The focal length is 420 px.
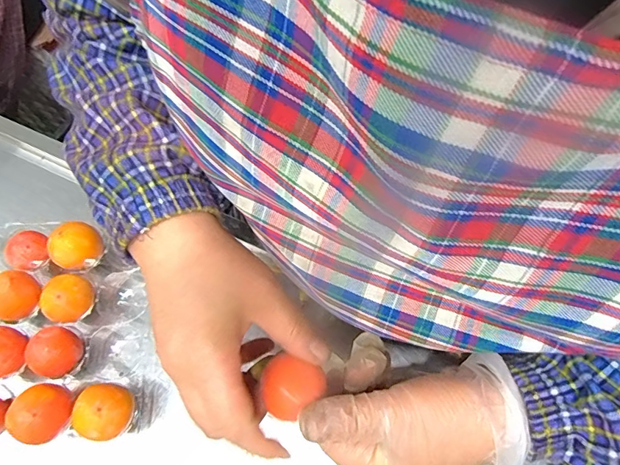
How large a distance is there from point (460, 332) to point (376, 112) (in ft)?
0.477

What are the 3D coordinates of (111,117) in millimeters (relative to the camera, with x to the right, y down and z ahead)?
(-115, -67, 244)

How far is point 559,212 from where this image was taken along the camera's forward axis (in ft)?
0.441

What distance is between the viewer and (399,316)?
0.228 meters

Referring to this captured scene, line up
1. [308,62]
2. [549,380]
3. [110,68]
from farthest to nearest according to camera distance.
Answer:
[110,68] → [549,380] → [308,62]

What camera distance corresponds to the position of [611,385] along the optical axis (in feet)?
0.717

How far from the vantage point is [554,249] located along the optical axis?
0.144 meters

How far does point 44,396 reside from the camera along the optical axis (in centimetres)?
31.2

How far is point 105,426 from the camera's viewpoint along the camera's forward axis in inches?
12.07

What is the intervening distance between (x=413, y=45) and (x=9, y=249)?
39.6 centimetres

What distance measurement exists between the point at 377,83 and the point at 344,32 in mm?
16

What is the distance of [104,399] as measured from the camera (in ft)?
1.022

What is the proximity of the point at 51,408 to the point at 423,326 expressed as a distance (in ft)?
0.913

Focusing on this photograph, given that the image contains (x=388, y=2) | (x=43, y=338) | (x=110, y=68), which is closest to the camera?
(x=388, y=2)

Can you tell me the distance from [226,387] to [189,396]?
0.094 ft

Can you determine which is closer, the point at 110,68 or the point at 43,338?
the point at 110,68

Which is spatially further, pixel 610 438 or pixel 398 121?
pixel 610 438

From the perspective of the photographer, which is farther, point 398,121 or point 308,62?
point 308,62

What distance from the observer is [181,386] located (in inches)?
8.90

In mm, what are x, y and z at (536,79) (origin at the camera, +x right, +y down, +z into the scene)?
(53, -36, 98)

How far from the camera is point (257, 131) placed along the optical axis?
0.162 m

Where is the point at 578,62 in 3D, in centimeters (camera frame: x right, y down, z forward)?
(5.8, -3.7, 9.1)

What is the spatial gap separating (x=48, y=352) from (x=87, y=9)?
0.833 feet
